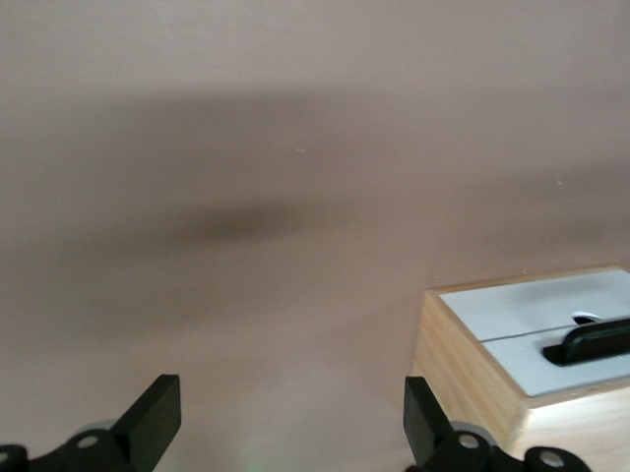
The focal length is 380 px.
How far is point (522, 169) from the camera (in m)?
0.488
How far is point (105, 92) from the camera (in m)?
0.337
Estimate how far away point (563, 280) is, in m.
0.572
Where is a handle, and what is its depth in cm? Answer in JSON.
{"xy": [595, 338], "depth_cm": 40.3}
